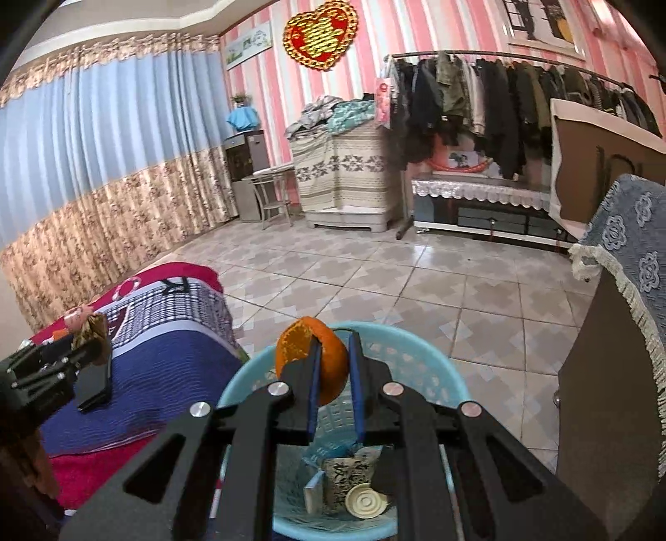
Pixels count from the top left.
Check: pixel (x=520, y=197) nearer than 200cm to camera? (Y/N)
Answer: Y
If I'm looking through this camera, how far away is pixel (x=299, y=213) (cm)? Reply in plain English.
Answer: Pixel (x=299, y=213) is at a depth of 259.4cm.
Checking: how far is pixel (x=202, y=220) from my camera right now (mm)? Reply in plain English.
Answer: From the lens, pixel (x=202, y=220) is about 2589mm away.
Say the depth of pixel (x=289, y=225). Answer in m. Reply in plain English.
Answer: Seen from the camera, pixel (x=289, y=225) lies at a depth of 2.385m.
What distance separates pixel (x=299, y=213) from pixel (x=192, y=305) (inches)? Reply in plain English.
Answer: The actual distance between pixel (x=299, y=213) and pixel (x=192, y=305) is close to 90.3in.
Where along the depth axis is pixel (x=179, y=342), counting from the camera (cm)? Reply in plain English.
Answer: The distance from the camera to pixel (x=179, y=342) is 30.6cm.
